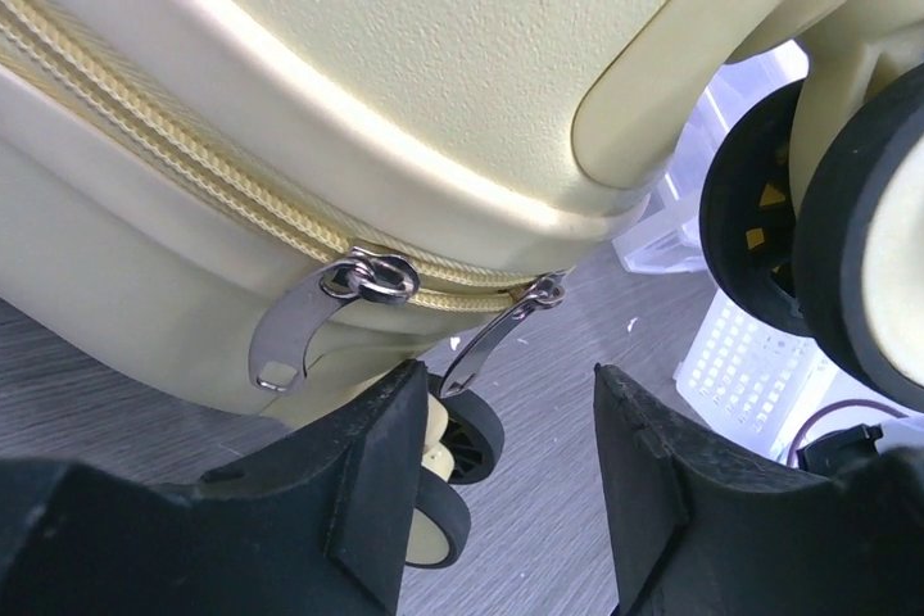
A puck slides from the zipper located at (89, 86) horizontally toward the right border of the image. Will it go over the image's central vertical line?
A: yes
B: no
A
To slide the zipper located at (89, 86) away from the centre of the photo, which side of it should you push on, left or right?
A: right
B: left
A
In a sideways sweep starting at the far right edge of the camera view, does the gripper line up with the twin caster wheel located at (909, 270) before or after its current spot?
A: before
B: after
A
